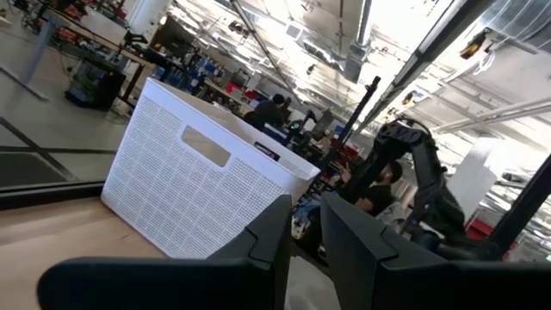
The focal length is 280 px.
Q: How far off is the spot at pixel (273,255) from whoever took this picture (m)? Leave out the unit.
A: 0.06
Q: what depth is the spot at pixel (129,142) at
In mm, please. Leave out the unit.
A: 446
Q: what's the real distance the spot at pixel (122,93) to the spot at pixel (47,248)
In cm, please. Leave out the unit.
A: 389
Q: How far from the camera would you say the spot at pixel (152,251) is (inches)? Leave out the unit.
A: 17
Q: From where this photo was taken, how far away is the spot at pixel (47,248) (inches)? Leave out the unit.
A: 13
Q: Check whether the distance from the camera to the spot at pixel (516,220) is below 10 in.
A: no
